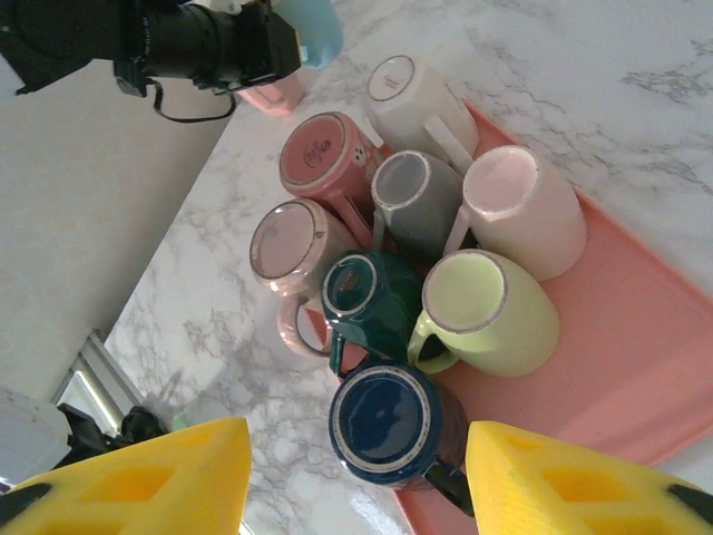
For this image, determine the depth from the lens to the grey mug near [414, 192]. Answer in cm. 33.3 cm
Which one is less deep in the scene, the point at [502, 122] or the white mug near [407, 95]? the white mug near [407, 95]
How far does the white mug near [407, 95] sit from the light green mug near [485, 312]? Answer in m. 0.197 m
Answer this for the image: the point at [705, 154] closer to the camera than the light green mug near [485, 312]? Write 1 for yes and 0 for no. 0
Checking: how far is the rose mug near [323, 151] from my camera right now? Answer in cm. 38.7 cm
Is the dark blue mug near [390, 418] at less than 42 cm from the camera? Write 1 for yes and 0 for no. 1
